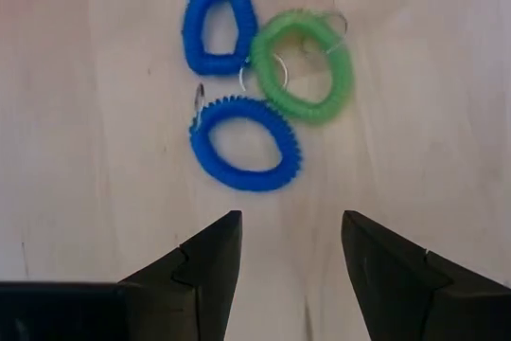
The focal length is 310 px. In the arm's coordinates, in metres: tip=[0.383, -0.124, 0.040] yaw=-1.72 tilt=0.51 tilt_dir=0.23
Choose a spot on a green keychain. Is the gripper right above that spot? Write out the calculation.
Green keychain: pixel (301, 64)
Where the gripper would land: (302, 223)
Offset right in the picture ≈ 0.001 m
Offset up in the picture ≈ 0.078 m
Picture right, in the arm's axes = (cos(yaw), sin(yaw)) = (cos(-1.72), sin(-1.72)) = (-0.149, -0.989)
Picture up, in the arm's axes = (-sin(yaw), cos(yaw)) = (0.989, -0.149)
Move = offset right × picture right + offset up × picture up = 0.001 × (-0.149, -0.989) + 0.078 × (0.989, -0.149) = (0.077, -0.013) m
Target = tip + move = (0.383, -0.124) + (0.077, -0.013) = (0.460, -0.137) m
Length of the move = √(0.077² + (-0.013)²) = 0.078 m
Lined up (within 0.02 m)? 0.078 ≥ 0.02, so no
